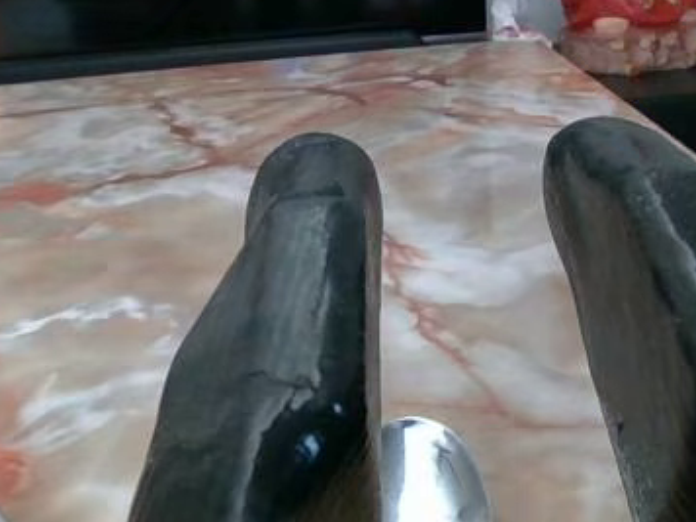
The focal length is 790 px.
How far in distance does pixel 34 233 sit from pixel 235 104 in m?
0.262

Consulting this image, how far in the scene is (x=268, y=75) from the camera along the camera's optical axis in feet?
2.512

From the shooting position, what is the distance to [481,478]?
0.783ft

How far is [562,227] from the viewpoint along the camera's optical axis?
0.331ft

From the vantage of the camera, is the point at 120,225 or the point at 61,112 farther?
the point at 61,112

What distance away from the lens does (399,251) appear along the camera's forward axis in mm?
381

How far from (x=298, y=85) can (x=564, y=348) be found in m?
0.484

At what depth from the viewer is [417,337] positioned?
12.24 inches

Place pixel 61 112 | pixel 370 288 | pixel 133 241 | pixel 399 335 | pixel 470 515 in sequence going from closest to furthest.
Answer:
1. pixel 370 288
2. pixel 470 515
3. pixel 399 335
4. pixel 133 241
5. pixel 61 112

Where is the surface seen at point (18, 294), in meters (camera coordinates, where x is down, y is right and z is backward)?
(0.016, -0.157, -0.387)

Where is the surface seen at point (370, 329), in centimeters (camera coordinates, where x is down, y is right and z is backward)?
(0.6, 0.2, -6.8)

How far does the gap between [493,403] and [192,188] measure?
284mm

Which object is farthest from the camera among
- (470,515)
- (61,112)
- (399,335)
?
(61,112)

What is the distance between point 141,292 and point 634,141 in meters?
0.314

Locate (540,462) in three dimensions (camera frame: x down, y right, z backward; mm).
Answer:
(61, 59, -243)

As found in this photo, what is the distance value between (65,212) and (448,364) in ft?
0.937

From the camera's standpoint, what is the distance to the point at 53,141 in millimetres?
627

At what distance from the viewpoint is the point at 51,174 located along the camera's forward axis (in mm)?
549

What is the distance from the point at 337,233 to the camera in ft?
0.242

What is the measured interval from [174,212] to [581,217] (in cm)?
39.1

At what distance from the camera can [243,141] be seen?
577 millimetres

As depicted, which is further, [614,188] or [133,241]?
[133,241]

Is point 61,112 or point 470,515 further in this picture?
point 61,112
